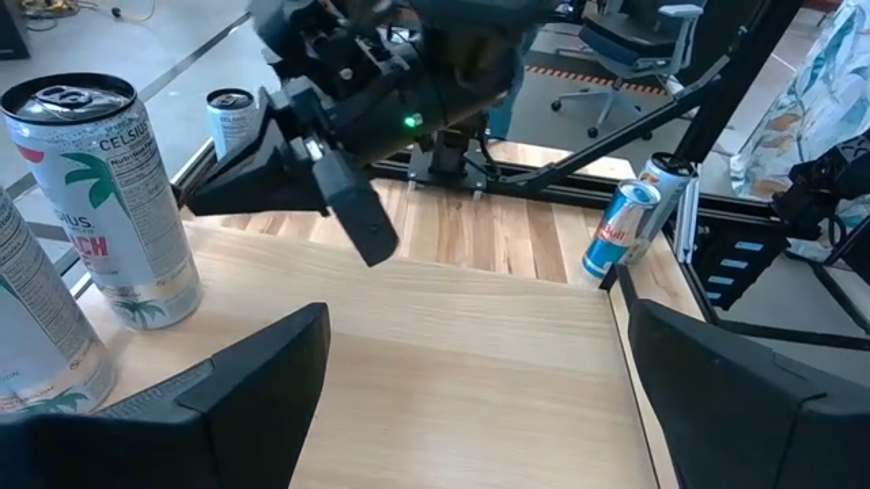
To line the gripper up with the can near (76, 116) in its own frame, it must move 4.4cm up.
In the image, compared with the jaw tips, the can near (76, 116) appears higher.
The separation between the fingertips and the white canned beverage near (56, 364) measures 23.5cm.
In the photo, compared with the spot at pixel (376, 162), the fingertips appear lower.
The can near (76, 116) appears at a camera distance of 20.9cm.
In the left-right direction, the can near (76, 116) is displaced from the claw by 18.4cm to the left.
